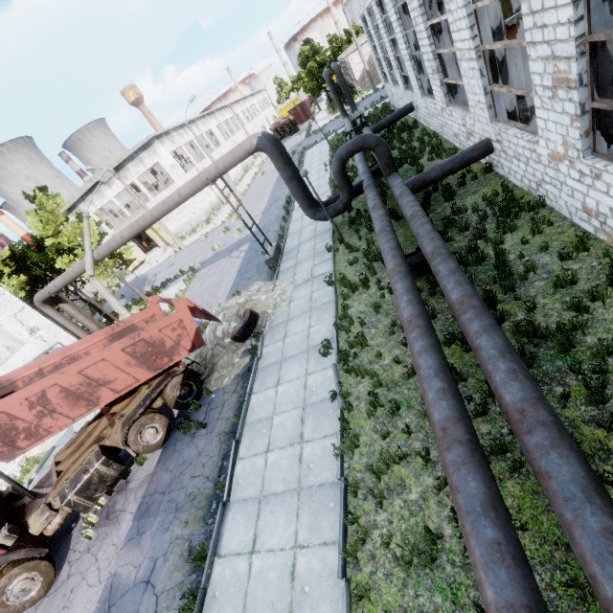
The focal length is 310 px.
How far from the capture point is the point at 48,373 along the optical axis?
33.3ft

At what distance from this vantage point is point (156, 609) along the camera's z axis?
627 centimetres

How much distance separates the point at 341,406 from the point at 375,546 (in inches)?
106

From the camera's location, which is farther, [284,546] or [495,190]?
[495,190]

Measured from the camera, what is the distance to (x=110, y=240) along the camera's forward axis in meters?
15.4

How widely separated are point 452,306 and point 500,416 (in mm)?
2150

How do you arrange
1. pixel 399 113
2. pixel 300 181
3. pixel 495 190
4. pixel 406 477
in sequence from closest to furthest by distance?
pixel 406 477 → pixel 495 190 → pixel 300 181 → pixel 399 113

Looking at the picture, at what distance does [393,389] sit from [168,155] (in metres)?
36.5

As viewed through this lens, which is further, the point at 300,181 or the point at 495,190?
the point at 300,181

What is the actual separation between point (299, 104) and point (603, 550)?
66.9 m

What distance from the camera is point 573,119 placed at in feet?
19.7

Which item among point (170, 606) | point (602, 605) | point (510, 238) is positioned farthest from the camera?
point (510, 238)

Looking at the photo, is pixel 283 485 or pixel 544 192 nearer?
pixel 283 485

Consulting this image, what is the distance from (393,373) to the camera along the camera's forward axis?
7.25m

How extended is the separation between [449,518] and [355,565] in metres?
1.72

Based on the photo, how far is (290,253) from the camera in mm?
15961

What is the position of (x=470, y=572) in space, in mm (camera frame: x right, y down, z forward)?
(2269, 3672, 4234)

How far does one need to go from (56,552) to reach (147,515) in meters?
3.83

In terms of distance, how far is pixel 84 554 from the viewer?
8508 millimetres

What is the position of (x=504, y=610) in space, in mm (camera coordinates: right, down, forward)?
(1936, 2977, 3000)

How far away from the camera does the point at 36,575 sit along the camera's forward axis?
803cm

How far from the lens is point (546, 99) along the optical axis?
654cm

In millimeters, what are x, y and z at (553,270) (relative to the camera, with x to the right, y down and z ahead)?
(5545, -807, 6891)
